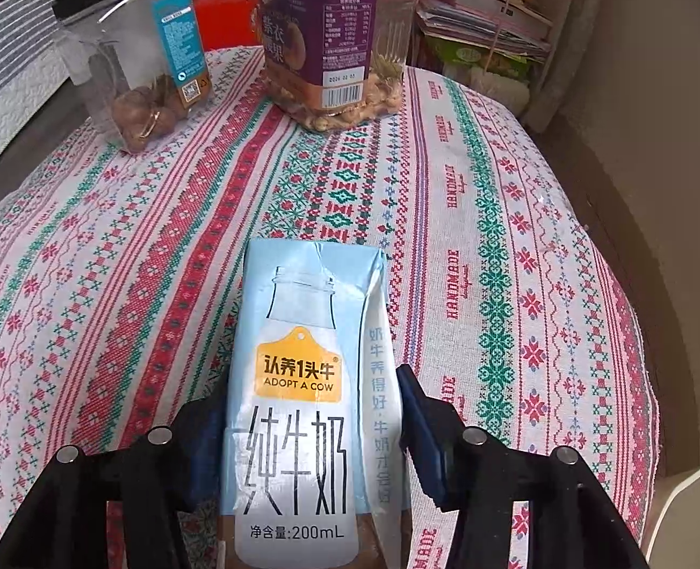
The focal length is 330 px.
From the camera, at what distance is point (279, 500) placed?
73 millimetres

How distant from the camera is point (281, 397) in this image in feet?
0.287

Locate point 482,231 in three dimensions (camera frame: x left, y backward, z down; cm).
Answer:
(-7.8, -18.3, -3.1)

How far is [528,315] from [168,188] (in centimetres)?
23.3

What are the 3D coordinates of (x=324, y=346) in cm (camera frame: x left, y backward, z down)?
(0.7, -9.8, 1.9)

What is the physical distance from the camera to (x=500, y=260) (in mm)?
174

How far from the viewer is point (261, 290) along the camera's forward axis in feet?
0.331

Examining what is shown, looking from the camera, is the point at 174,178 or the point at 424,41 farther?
the point at 424,41

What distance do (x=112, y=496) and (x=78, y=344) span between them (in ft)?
0.385

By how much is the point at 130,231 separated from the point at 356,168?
0.149m

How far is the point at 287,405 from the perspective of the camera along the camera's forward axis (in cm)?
8.7

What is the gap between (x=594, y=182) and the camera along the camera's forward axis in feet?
2.023

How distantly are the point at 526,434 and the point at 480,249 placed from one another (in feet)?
0.338

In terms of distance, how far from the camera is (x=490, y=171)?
21.0 centimetres

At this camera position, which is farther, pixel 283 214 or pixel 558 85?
pixel 558 85

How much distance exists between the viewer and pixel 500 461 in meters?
0.067

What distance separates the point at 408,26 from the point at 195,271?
221 millimetres

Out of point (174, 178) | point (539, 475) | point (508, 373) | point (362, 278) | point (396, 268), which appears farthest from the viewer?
point (174, 178)

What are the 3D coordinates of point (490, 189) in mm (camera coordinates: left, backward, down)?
(-94, -199, -62)

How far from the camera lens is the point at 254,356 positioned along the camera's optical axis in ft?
0.298

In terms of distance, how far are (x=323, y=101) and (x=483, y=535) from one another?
236 mm

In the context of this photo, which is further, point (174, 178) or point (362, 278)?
point (174, 178)

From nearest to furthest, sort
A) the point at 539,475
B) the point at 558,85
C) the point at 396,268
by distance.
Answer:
the point at 539,475 < the point at 396,268 < the point at 558,85
